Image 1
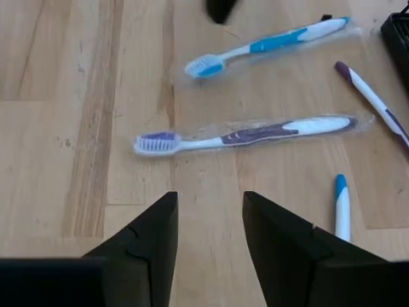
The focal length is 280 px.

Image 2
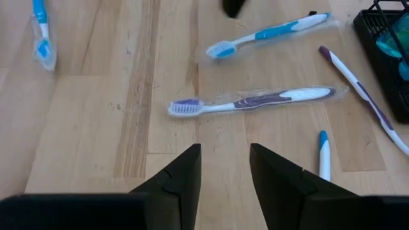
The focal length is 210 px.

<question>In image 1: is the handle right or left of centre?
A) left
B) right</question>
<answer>B)</answer>
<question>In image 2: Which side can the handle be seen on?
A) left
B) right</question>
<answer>B)</answer>
